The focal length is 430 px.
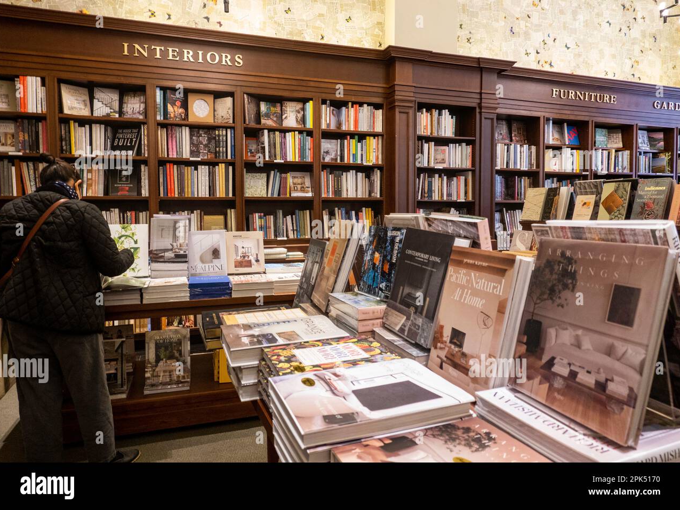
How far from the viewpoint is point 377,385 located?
0.83 m

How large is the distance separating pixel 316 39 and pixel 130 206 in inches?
98.5

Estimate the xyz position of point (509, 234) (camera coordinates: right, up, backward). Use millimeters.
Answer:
(1955, 230, -4921)

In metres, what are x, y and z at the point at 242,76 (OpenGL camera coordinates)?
(-0.89, 1.62, -3.88)

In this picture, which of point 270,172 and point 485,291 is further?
point 270,172

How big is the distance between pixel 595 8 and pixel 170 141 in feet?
17.9

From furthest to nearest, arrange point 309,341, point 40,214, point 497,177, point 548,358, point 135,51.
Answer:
point 497,177, point 135,51, point 40,214, point 309,341, point 548,358

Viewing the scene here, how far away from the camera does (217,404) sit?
250cm

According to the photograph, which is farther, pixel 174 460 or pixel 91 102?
pixel 91 102

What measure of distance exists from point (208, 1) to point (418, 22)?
209 cm

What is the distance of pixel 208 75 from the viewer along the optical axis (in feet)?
12.5

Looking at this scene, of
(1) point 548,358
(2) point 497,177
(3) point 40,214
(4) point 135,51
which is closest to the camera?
(1) point 548,358

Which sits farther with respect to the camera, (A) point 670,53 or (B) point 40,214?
(A) point 670,53

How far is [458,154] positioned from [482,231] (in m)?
3.91

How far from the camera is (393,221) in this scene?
148cm

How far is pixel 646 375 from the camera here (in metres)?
0.59

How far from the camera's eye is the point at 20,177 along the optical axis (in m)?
3.50

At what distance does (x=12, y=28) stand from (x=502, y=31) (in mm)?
4896

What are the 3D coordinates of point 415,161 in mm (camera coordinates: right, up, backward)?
(774, 962, -4379)

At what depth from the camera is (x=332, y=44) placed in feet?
13.7

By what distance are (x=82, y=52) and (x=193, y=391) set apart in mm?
2927

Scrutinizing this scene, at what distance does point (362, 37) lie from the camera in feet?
14.9
